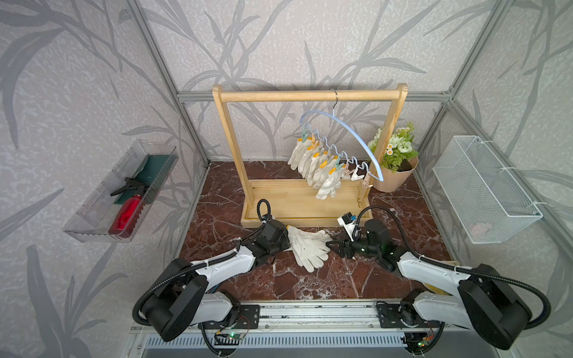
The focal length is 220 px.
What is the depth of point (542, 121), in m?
0.623
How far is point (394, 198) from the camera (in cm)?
107.2
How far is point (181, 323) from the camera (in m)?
0.424
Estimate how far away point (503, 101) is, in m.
0.741
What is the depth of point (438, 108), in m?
1.025
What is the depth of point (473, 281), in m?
0.467
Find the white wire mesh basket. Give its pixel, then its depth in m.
(494, 209), 0.626 m
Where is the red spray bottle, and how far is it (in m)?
(124, 223), 0.571 m
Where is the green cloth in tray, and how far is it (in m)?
(149, 173), 0.738 m
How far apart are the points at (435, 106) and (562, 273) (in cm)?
74.0
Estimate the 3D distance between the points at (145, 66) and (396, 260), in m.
1.066
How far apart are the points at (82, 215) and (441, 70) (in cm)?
130.3
